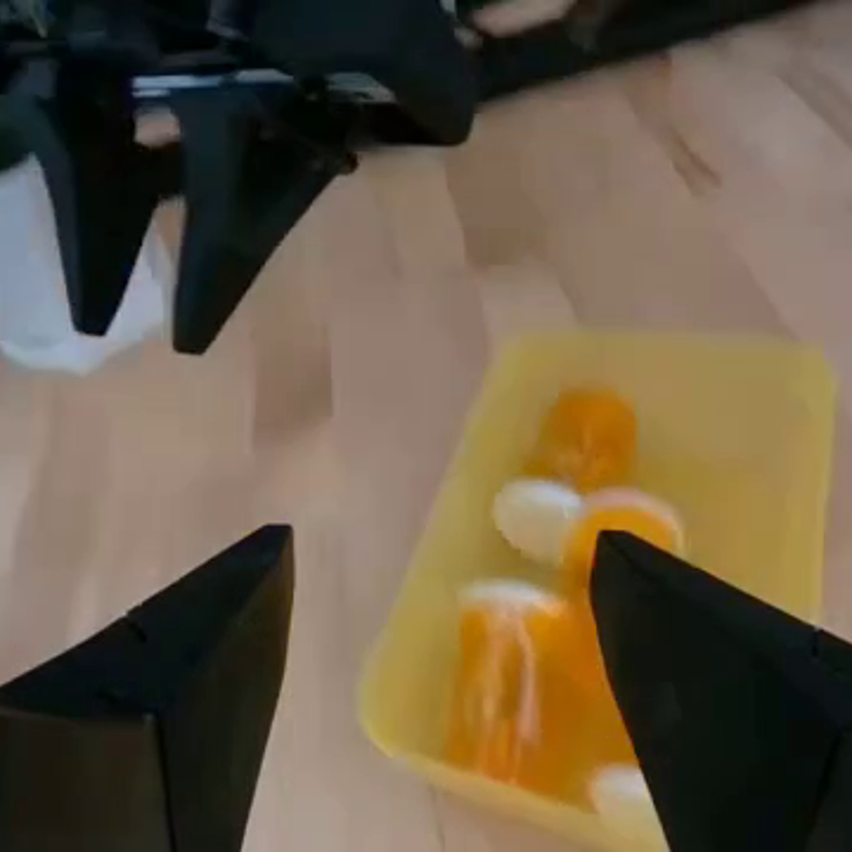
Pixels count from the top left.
Q: I need to center on the yellow bin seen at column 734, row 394. Shift left or right?
Options: right | left
A: right
Q: How far ahead along the tool axis is the yellow bin from the TCP?
Options: 407 millimetres | 101 millimetres | 203 millimetres | 50 millimetres
A: 203 millimetres
